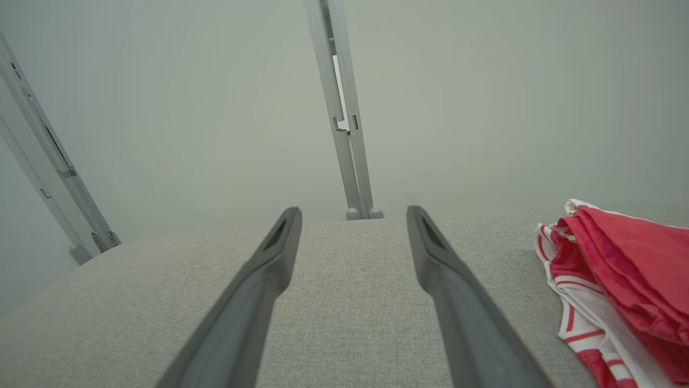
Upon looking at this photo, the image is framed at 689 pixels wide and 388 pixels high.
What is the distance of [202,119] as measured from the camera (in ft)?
2.478

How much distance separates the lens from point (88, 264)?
512 mm

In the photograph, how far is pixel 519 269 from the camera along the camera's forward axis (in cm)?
27.9

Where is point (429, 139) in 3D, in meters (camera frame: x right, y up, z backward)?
(0.208, 0.128, -0.645)

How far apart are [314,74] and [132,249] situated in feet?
1.805

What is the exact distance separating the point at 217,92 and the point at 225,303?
777 mm

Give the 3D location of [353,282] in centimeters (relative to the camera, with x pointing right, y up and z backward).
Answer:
(1.1, -10.3, -30.6)

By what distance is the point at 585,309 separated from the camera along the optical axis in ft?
0.681

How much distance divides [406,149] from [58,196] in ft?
3.985

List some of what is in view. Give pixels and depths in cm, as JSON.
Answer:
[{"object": "garment", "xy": [624, 280], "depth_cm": 17.9}]

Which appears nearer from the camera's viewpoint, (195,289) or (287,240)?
(287,240)

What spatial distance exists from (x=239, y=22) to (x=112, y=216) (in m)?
0.900

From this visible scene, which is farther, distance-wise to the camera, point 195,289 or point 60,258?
point 60,258

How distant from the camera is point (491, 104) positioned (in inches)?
23.05

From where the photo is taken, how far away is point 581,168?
600 mm

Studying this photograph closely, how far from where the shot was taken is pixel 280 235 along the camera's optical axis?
3.67 inches

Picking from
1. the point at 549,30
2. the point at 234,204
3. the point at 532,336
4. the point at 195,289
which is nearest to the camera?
the point at 532,336

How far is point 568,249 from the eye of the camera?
25.5 centimetres
